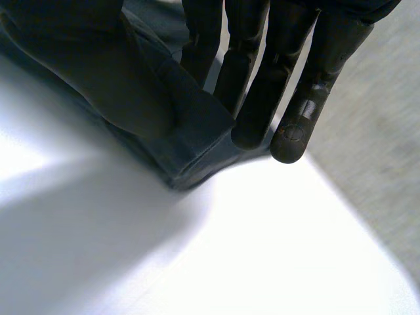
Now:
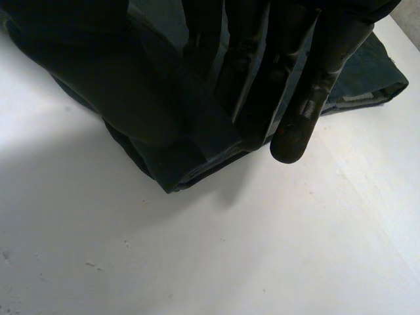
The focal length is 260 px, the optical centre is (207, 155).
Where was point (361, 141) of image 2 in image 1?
[207, 291]
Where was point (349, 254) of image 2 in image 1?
out of view
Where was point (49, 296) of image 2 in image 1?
out of view
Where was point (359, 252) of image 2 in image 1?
out of view
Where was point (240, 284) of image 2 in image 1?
out of view
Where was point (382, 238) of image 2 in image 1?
out of view
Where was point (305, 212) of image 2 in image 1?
out of view
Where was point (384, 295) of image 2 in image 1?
out of view
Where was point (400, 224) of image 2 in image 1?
out of view
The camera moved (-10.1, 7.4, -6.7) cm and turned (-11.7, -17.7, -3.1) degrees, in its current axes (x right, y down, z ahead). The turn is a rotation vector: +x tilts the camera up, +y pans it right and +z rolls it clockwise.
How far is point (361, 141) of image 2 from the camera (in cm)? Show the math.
Same point in image 1: (207, 291)
Lens distortion: small
Without the rotation = (207, 291) rotated by (11.7, 17.7, 3.1) degrees = (281, 235)
Parallax in y = 235 - 141 = 94 px
Pixels from centre = 235 - 155 = 80 px
Depth = (focal length * move down - pixels from centre * move ahead) / parallax = (260 * 7.4 - 80 * (-6.7)) / 94 = (1924 - (-536)) / 94 = 2460 / 94 = 26.2 cm
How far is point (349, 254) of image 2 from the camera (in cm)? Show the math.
Same point in image 1: out of view, so can't triangulate
Estimated depth: about 18.5 cm
